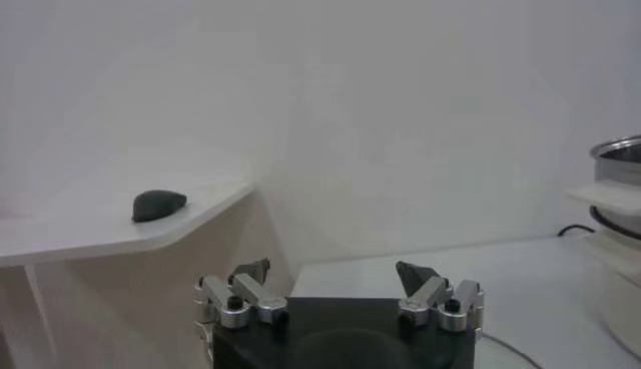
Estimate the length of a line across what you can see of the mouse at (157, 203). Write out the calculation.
Physical size ≈ 8.7 cm
Opposite edges: (133, 208), (187, 199)
Size in pixels = √((187 − 133)² + (208 − 199)²) = 55 px
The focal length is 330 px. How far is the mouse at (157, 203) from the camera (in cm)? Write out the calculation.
Depth = focal length × physical size / size in pixels = 330 × 8.7 / 55 = 52.2 cm
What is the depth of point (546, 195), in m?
0.67
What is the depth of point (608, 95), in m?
0.62
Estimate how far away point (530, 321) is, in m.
0.45
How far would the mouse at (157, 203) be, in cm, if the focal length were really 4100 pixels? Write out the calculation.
Depth = focal length × physical size / size in pixels = 4100 × 8.7 / 55 = 648.5 cm
